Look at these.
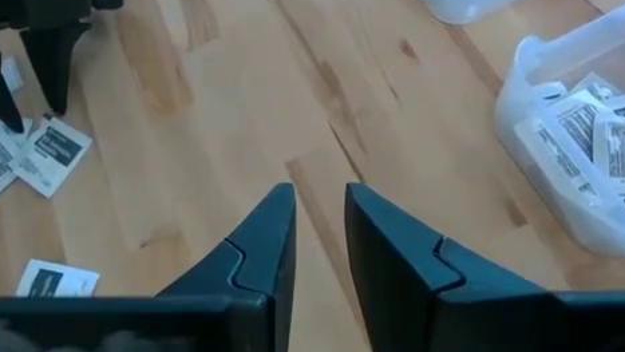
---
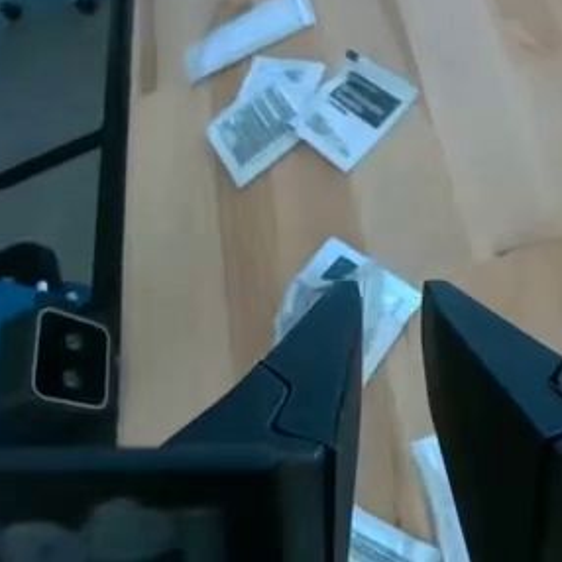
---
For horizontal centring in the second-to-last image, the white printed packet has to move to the right.
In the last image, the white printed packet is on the right.
